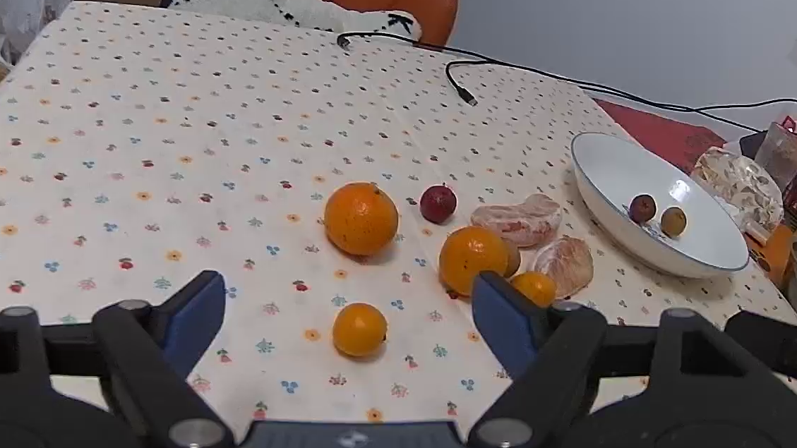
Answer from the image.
1. So how far away from us is the flowered tablecloth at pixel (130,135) in this picture? Report lengths in m. Roughly is fine. Leave out the unit.
0.33
2. Hey, which is nearer the camera, the dark red fruit or the small orange?
small orange
